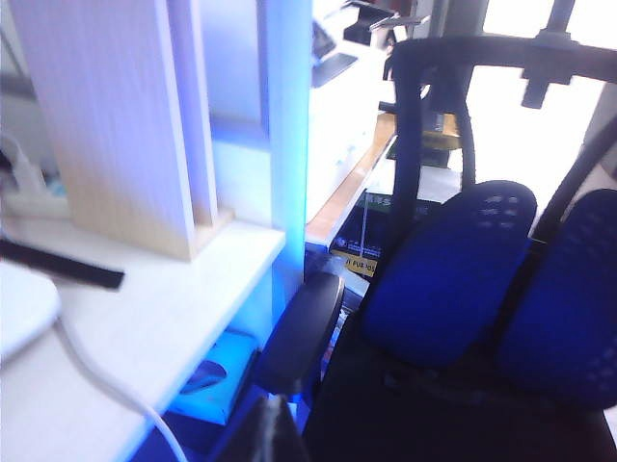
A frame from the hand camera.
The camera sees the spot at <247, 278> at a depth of 0.57m.
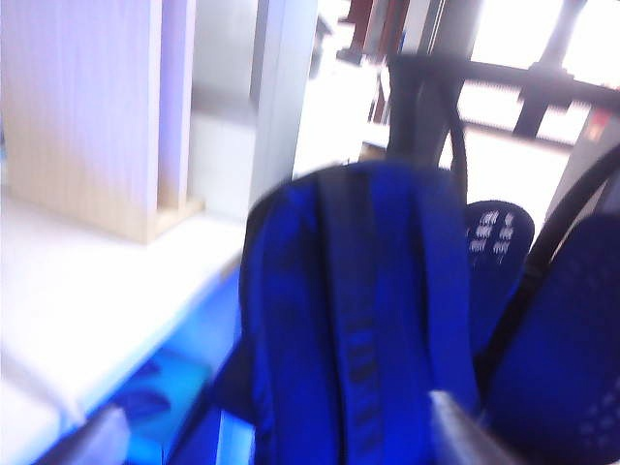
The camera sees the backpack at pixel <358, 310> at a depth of 0.43m.
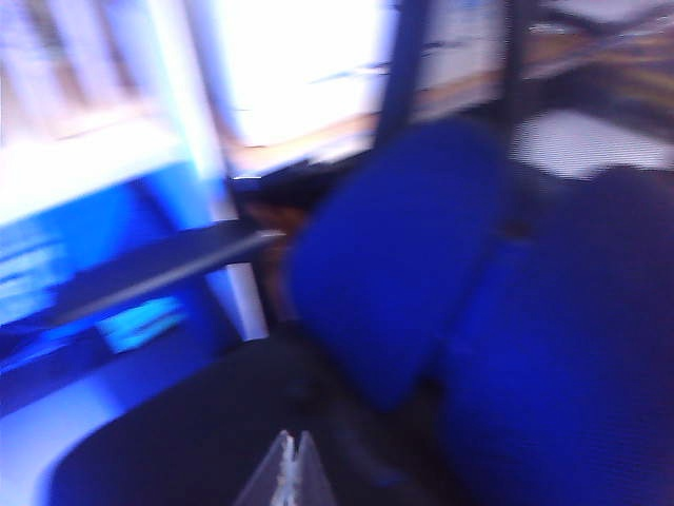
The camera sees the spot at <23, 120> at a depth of 0.63m.
